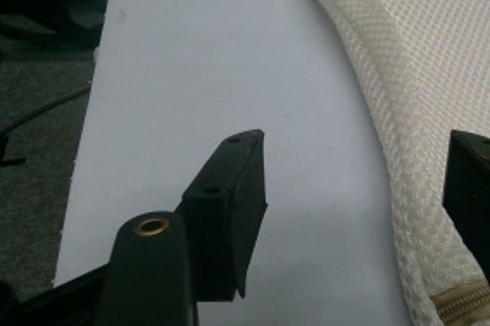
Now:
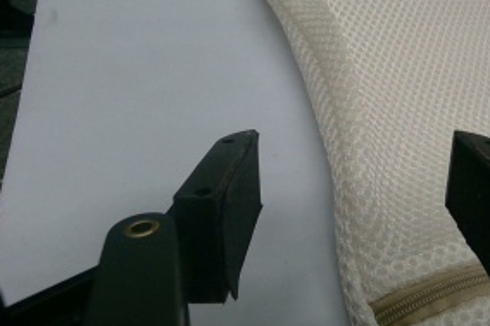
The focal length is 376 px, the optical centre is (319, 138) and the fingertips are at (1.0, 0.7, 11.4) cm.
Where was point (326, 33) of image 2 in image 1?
[382, 30]
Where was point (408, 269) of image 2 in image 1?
[471, 264]
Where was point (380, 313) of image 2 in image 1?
[442, 307]
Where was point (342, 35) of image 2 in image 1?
[397, 32]
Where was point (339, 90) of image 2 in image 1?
[395, 85]
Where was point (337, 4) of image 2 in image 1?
[391, 3]
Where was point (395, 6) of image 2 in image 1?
[450, 6]
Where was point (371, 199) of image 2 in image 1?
[431, 192]
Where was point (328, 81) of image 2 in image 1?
[383, 77]
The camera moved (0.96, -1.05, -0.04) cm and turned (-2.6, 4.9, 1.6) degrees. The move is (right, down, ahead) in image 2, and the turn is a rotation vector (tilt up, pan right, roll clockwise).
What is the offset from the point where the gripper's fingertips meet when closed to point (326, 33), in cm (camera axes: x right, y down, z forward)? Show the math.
Same point in image 1: (382, 30)
Lens distortion: small
With the camera's turn undone = (382, 30) rotated by (2.6, -4.9, -1.6) degrees = (347, 11)
Disparity in y = 11 - 33 = -22 px
Pixels from centre = 11 - 138 = -127 px
Depth = (focal length * move down - pixels from centre * move ahead) / disparity = (376 * (-1.05) - (-127) * (-0.04)) / (-22) = (-394.8 - 5.08) / (-22) = -399.88 / (-22) = 18.2 cm
Right of the camera = (x - centre x) * depth / focal length = (326 - 319) * 18.2 / 376 = 0.3 cm
Down from the camera = (y - centre y) * depth / focal length = (33 - 138) * 18.2 / 376 = -5.1 cm
From the fingertips = (right, down, depth) - fingertips = (0.3, -5.1, 18.2) - (1.0, 0.7, 11.4) = (-0.7, -5.8, 6.8) cm
Would closing now pinch that exact spot? no
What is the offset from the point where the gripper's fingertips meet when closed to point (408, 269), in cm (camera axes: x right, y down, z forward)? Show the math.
Same point in image 1: (471, 264)
Lens distortion: small
With the camera's turn undone = (471, 264) rotated by (2.6, -4.9, -1.6) degrees = (436, 238)
Disparity in y = 238 - 269 = -31 px
Pixels from centre = 238 - 138 = 100 px
Depth = (focal length * move down - pixels from centre * move ahead) / disparity = (376 * (-1.05) - 100 * (-0.04)) / (-31) = (-394.8 - (-4)) / (-31) = -390.8 / (-31) = 12.6 cm
Right of the camera = (x - centre x) * depth / focal length = (408 - 319) * 12.6 / 376 = 3.0 cm
Down from the camera = (y - centre y) * depth / focal length = (269 - 138) * 12.6 / 376 = 4.4 cm
From the fingertips = (right, down, depth) - fingertips = (3.0, 4.4, 12.6) - (1.0, 0.7, 11.4) = (2.0, 3.7, 1.2) cm
Would closing now pinch that exact spot? no
